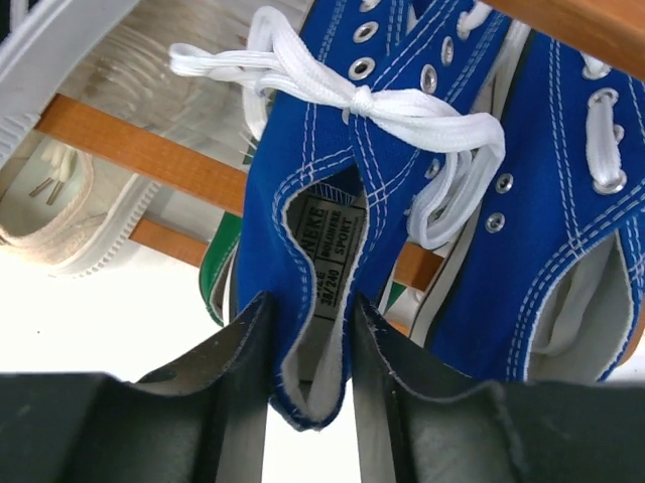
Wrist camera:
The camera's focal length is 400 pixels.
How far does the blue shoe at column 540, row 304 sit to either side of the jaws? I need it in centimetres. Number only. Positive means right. 7.5
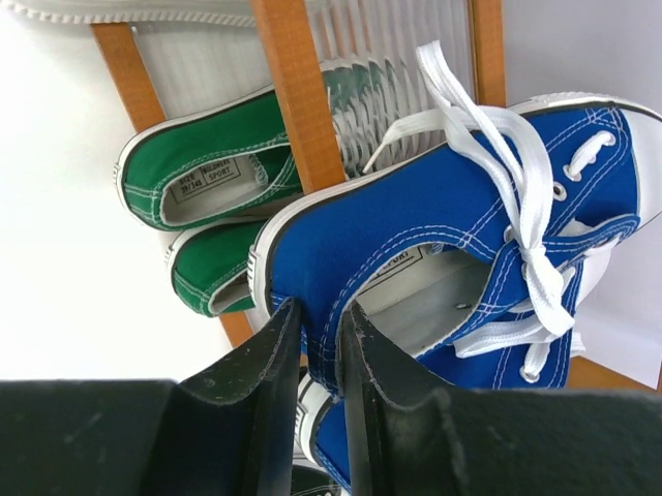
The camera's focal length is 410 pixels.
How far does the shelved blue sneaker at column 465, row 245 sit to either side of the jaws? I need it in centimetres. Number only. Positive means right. 5.4
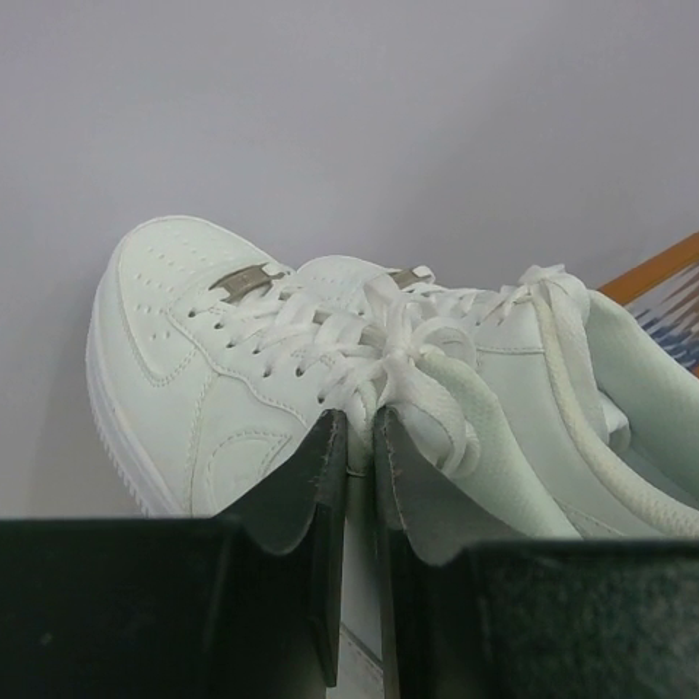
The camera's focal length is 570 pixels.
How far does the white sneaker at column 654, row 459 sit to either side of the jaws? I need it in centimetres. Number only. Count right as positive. 11.0
